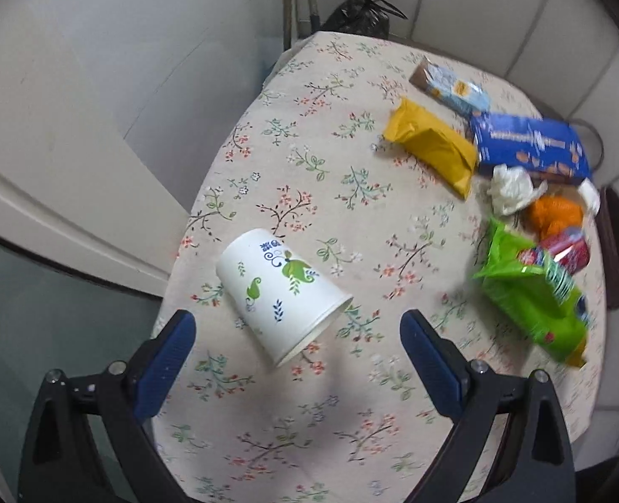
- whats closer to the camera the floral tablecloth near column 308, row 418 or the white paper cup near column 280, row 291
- the white paper cup
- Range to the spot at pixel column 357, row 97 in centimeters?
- approximately 26.6 centimeters
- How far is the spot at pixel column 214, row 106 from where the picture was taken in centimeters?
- approximately 39.2 centimeters
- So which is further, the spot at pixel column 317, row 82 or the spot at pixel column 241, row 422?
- the spot at pixel column 317, row 82
